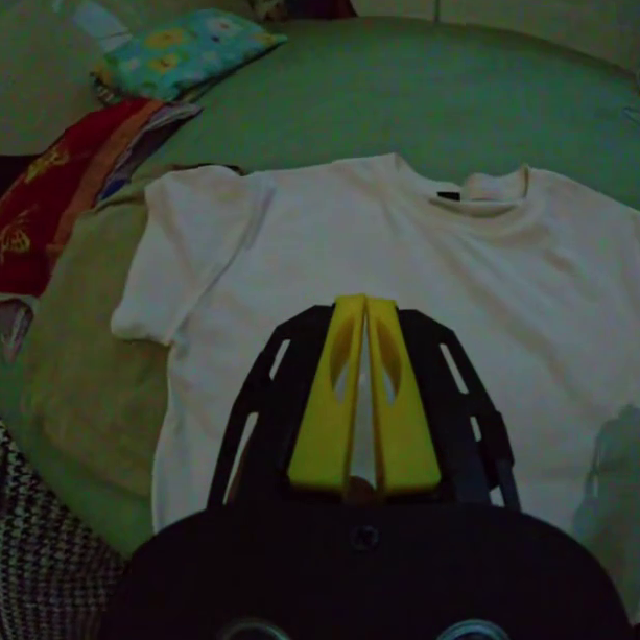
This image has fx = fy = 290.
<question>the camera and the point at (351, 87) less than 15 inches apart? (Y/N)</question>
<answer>N.</answer>
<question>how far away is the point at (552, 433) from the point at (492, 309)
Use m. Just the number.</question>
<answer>0.189</answer>
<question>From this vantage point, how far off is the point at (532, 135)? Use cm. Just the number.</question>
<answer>49.6</answer>
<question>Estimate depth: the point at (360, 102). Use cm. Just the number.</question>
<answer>66.6</answer>
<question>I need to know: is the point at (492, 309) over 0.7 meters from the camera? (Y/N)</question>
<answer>N.</answer>
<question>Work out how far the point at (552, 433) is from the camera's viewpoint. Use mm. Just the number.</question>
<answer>276</answer>
